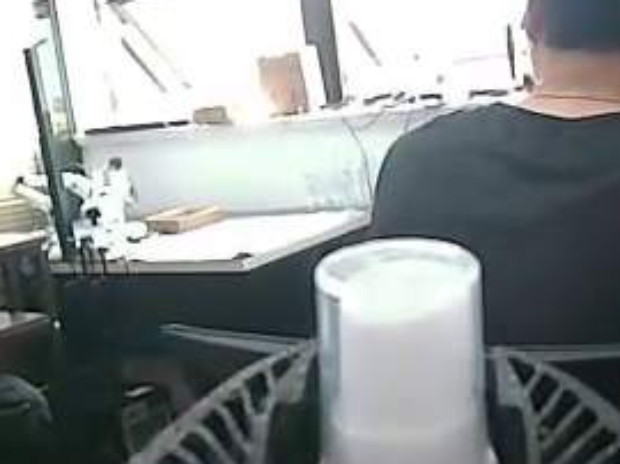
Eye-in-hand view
The z-distance from the camera to the spot at x=90, y=412 is 2.18 m.
The spot at x=403, y=180 lies at roughly 0.88 m from the camera.
The additional distance from the camera to the spot at x=217, y=175, beyond the spot at x=582, y=267, is 2.20 m.
In camera coordinates, the spot at x=409, y=56 has a depth of 2.57 m.
